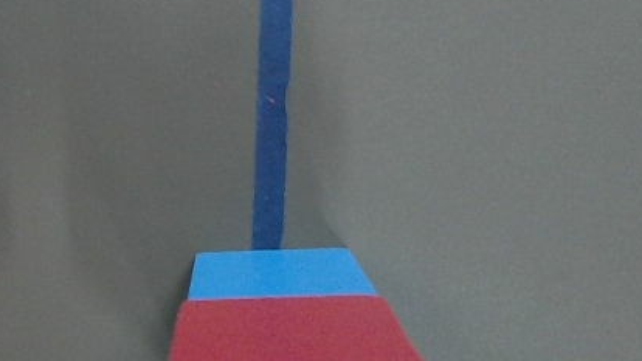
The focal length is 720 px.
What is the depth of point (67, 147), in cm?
22.6
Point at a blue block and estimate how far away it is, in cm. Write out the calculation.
Position in the image: (326, 271)
Opposite edges: (192, 276), (363, 271)
Span in pixels = √((363 − 192)² + (276 − 271)²) = 171 px
True span ≈ 4.8 cm
Distance from the camera = focal length × true span / span in pixels = 720 × 4.8 / 171 = 20.2 cm
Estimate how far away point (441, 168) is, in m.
0.23
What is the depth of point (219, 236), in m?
0.23
